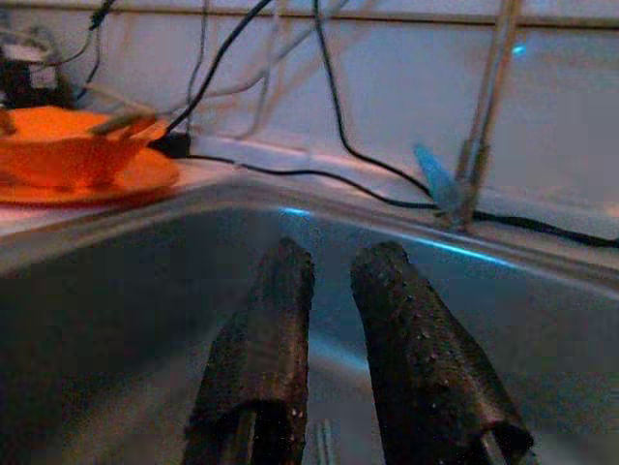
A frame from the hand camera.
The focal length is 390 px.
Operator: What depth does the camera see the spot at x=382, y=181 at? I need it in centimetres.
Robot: about 46.0 centimetres
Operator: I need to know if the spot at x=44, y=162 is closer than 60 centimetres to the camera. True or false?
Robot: true
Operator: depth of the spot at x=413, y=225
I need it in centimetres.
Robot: about 39.6 centimetres
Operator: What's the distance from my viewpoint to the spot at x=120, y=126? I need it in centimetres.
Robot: about 31.8 centimetres
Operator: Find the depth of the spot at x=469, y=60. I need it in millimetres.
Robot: about 388 millimetres
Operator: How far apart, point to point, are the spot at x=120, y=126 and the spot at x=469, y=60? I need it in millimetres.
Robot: about 338 millimetres
